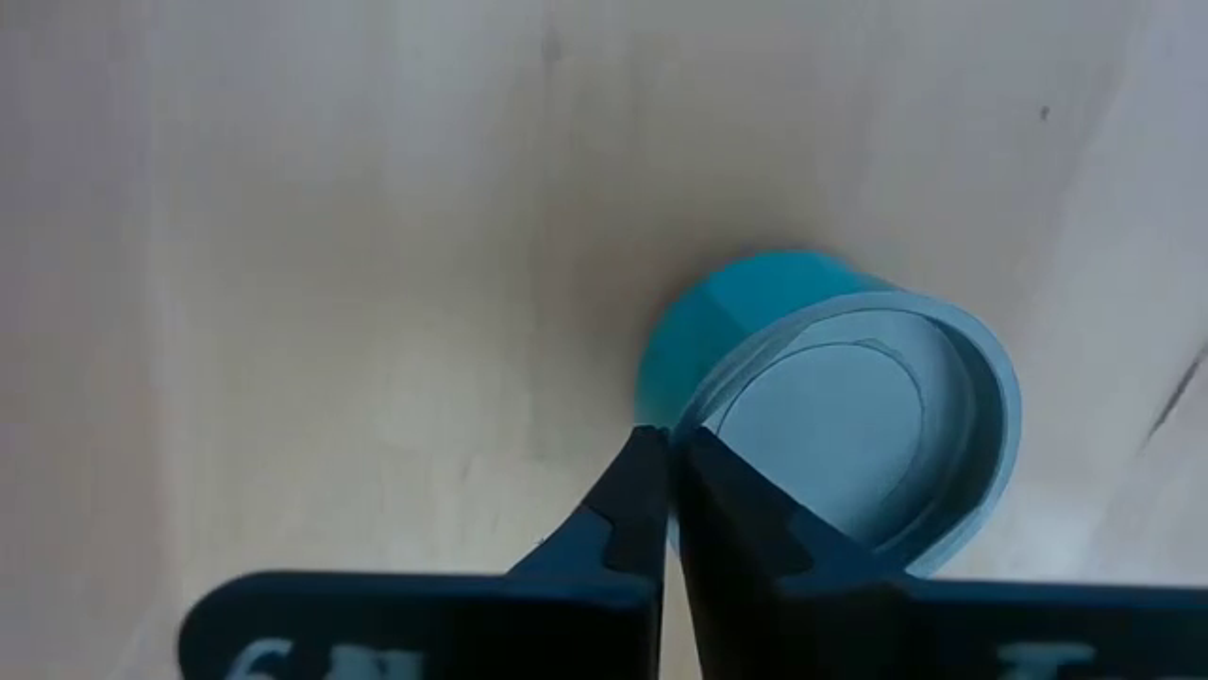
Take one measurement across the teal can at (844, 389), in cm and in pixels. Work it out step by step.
Real size ≈ 7.8 cm
Edges: (680, 299), (1007, 480)
Apparent size = sqrt((1007 - 680)^2 + (480 - 299)^2) = 374 px
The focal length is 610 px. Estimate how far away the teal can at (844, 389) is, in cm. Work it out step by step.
Depth = focal length * real size / apparent size = 610 * 7.8 / 374 = 12.7 cm
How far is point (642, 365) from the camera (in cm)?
13.6
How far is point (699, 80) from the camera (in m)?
0.12
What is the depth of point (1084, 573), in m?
0.17
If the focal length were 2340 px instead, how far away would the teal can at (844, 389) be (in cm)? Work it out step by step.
Depth = focal length * real size / apparent size = 2340 * 7.8 / 374 = 48.8 cm
